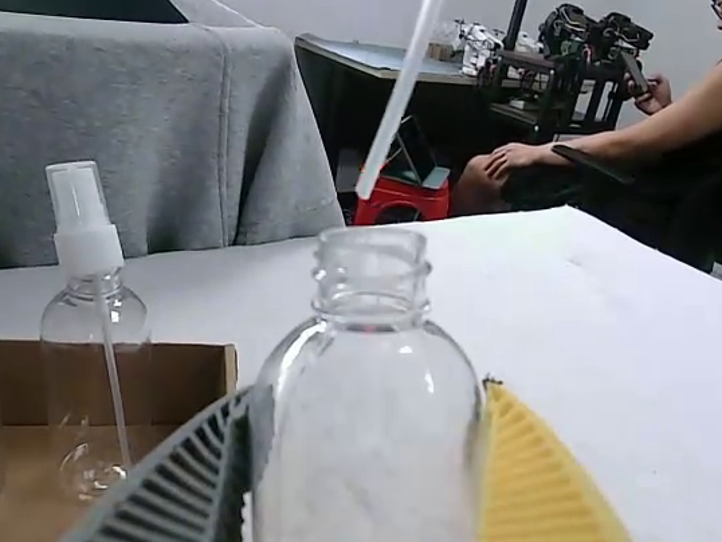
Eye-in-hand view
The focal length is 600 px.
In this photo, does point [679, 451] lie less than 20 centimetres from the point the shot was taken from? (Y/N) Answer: N.
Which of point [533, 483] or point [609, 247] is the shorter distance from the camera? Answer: Point [533, 483].
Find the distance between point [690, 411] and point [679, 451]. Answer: About 4.9 centimetres.
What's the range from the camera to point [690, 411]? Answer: About 39.1 centimetres.
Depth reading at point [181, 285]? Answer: About 45.3 centimetres.
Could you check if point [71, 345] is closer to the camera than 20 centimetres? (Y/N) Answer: N.
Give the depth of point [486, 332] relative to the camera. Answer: About 44.0 centimetres.
